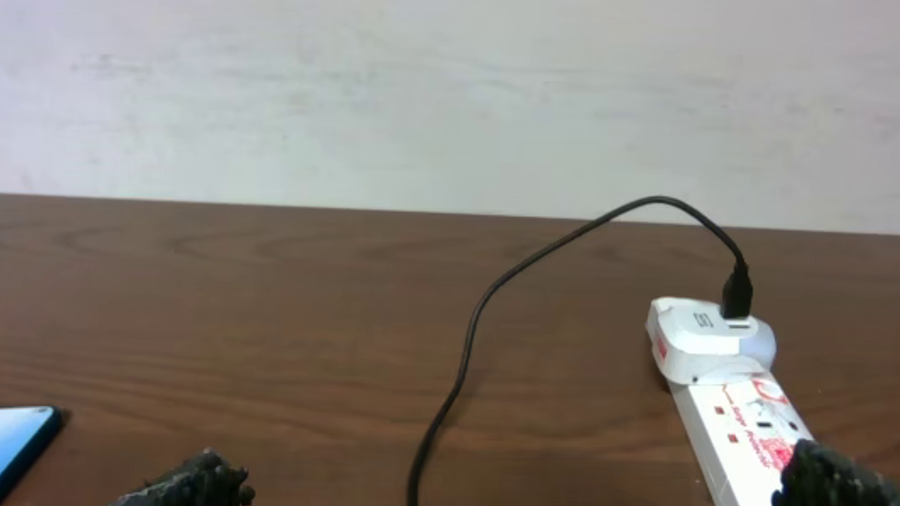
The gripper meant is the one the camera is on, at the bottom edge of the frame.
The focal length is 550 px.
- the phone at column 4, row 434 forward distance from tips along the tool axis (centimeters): 17.6
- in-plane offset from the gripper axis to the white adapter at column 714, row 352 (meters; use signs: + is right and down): (+0.129, +0.091)
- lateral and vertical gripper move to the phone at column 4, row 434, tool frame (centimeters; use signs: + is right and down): (-28.0, +12.6)
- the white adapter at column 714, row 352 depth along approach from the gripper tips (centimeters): 21.2
